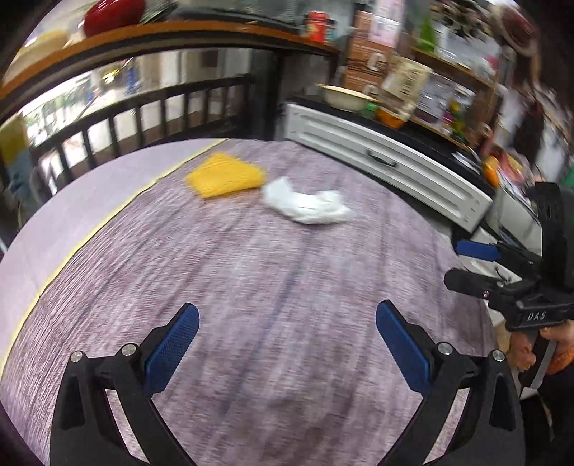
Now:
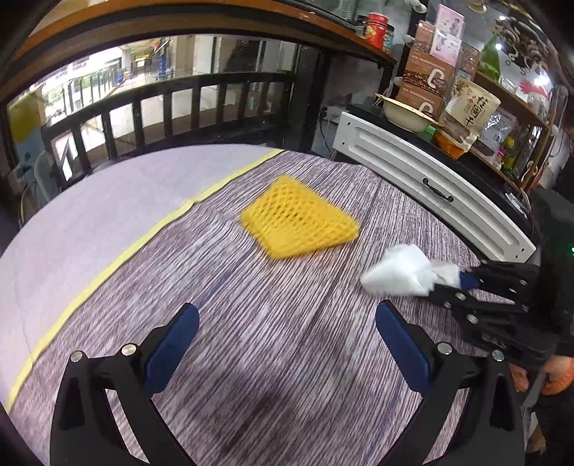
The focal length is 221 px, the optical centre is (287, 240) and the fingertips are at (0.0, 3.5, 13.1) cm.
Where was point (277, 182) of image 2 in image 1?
[213, 157]
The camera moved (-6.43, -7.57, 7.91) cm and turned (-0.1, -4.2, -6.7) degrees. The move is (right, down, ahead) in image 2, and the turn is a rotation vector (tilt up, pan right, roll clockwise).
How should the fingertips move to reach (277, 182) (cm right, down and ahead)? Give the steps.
In image 1: (213, 157)
Lens distortion: too large to triangulate
Estimated depth ~ 22.4 cm
Right of the camera = (x - centre x) * depth / focal length = (277 - 287) * 22.4 / 221 = -1.0 cm
Down from the camera = (y - centre y) * depth / focal length = (182 - 240) * 22.4 / 221 = -5.9 cm
From the fingertips = (right, down, depth) - fingertips = (-1.0, -5.9, 22.4) - (0.0, 3.5, 13.1) = (-1.0, -9.4, 9.3) cm
If I closed now, would that point be between the fingertips? no
